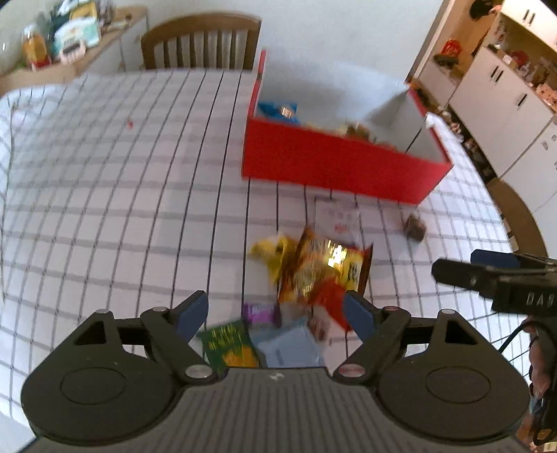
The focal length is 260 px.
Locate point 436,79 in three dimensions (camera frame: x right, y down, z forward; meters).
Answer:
(1.740, -1.657, 2.065)

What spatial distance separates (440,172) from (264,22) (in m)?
1.027

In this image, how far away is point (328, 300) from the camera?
24.0cm

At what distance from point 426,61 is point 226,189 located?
3147mm

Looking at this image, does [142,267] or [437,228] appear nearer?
[142,267]

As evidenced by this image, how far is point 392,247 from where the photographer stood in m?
0.337

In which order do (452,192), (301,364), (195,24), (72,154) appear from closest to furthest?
1. (301,364)
2. (72,154)
3. (452,192)
4. (195,24)

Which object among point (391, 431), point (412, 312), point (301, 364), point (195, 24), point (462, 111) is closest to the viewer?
point (391, 431)

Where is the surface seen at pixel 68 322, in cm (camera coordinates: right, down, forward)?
(-24.0, 10.5, 21.7)

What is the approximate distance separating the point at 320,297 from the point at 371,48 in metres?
1.258

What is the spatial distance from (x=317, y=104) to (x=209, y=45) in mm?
674

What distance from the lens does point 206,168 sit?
350mm

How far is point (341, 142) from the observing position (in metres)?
0.274

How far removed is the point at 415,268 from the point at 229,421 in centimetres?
35.0

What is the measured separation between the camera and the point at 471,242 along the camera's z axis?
371mm

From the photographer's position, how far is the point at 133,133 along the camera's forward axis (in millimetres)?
366

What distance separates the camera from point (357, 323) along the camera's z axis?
0.368 feet

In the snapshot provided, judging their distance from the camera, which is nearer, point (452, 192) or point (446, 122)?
point (452, 192)

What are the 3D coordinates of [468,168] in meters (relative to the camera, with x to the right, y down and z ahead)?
(0.460, -0.151, 0.481)

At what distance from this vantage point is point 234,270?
28.8cm

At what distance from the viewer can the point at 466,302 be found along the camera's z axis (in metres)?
0.310

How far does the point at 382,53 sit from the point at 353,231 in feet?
3.850

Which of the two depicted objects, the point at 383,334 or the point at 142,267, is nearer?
the point at 383,334
